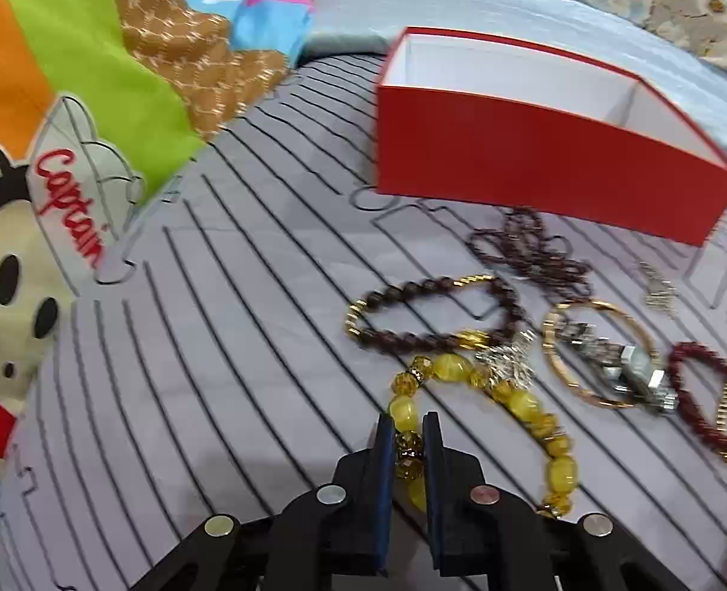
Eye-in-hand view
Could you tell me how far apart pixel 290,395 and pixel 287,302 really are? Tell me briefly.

It comes to 4.3 centimetres.

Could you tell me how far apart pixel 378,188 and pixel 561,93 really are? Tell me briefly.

It comes to 23.2 centimetres.

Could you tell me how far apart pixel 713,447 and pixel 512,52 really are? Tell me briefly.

It comes to 33.0 centimetres.

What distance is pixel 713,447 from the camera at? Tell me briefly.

The camera is 10.0 centimetres from pixel 713,447.

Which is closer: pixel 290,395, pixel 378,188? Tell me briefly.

I'd say pixel 290,395.

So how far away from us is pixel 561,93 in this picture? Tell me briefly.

Roughly 27.4 centimetres from the viewpoint.

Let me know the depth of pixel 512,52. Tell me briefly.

Estimated at 25.7 centimetres.

